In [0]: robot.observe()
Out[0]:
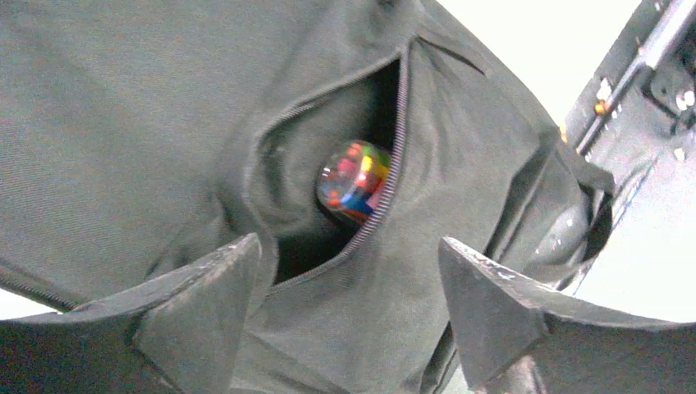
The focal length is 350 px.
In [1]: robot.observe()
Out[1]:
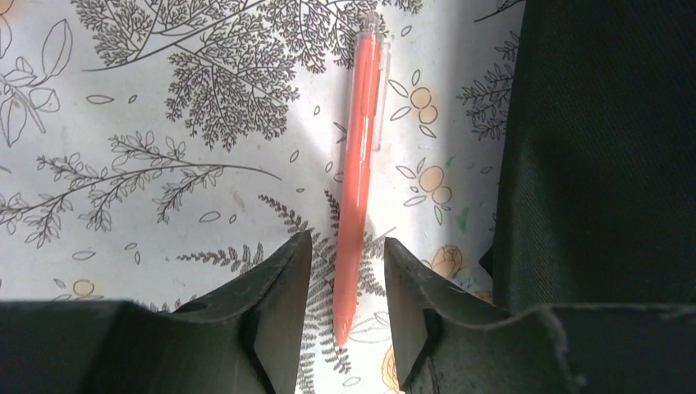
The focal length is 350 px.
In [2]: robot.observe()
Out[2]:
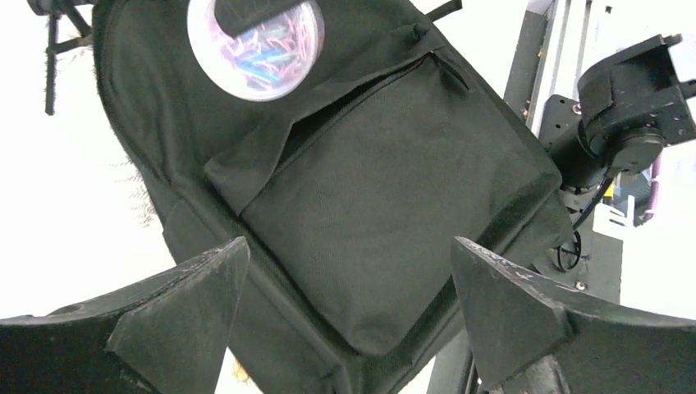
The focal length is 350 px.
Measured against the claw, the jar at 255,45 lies left.
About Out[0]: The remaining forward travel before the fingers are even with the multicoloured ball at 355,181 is 0.047 metres.
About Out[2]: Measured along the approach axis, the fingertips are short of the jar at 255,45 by 0.071 metres.
